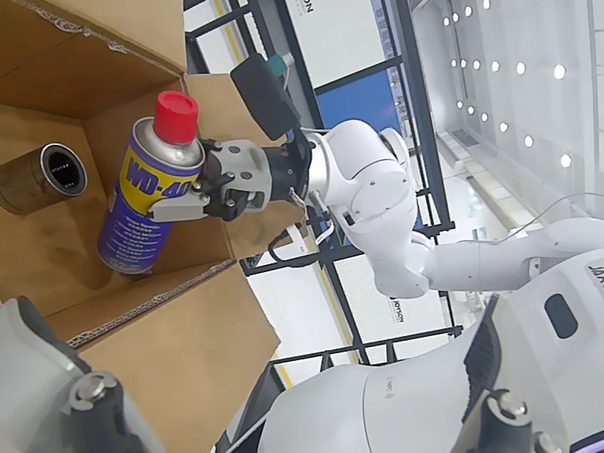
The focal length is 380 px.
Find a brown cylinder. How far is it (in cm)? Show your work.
Position in the image: (37, 175)
Endpoints: (26, 153), (49, 206)
Size in the image = sqrt((49 - 26)^2 + (206 - 153)^2) = 58 px
Physical size ≈ 4.9 cm
Depth = focal length * physical size / size in the image = 380 * 4.9 / 58 = 32.1 cm
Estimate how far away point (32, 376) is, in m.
0.085
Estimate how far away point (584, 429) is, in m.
0.326
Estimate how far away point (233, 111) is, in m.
0.464
